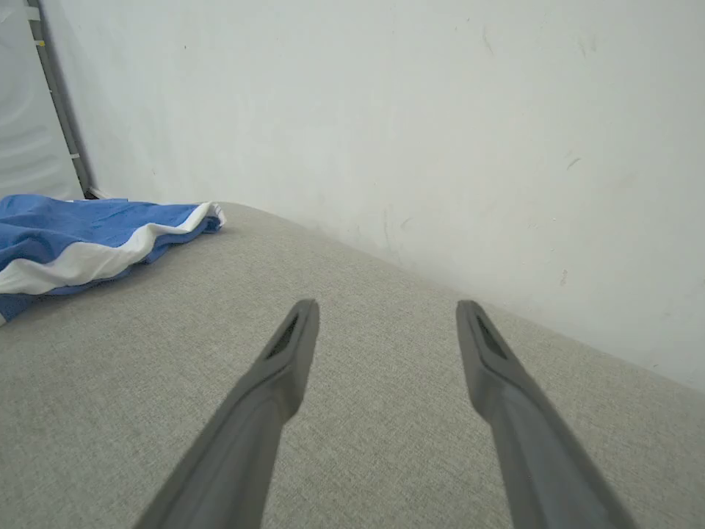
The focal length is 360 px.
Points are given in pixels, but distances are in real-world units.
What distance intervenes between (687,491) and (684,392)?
0.110 m

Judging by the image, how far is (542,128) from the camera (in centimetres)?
35.5

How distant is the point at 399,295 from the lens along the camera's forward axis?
0.336m

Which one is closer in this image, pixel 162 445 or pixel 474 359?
pixel 474 359

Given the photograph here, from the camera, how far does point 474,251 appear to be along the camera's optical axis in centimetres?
46.4

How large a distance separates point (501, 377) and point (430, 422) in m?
0.144

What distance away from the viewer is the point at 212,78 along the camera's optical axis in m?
0.723

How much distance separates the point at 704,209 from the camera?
0.285m

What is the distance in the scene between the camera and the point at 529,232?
405mm

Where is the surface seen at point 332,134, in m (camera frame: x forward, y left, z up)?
(0.564, 0.032, 0.201)

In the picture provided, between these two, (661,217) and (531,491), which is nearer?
(531,491)

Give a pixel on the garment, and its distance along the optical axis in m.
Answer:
[47, 242], 0.300 m

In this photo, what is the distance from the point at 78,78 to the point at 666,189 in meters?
1.634

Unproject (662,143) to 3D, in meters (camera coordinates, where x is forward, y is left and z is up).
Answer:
(0.290, -0.273, 0.107)

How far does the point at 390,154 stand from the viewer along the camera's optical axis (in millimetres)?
503

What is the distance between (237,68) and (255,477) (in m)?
0.731

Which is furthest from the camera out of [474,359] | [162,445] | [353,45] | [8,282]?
[353,45]

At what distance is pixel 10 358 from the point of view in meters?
0.251
